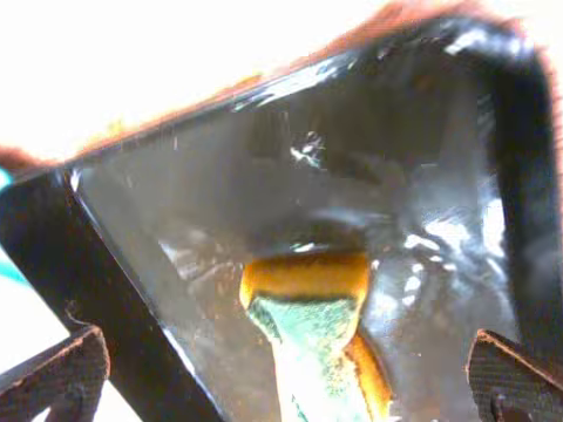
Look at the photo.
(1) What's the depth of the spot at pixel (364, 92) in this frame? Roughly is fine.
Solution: ~0.13 m
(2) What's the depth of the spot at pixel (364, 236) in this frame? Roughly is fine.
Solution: ~0.16 m
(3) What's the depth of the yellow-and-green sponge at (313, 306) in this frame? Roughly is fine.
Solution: ~0.15 m
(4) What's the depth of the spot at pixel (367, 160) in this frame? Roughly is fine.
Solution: ~0.14 m
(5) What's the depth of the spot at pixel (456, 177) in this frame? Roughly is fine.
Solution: ~0.14 m
